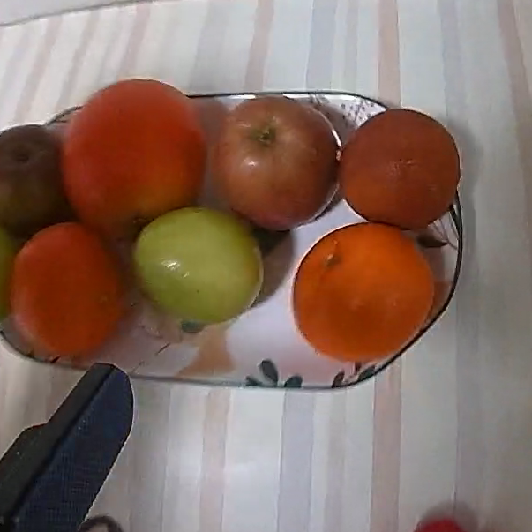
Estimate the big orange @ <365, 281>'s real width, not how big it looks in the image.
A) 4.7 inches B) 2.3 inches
B
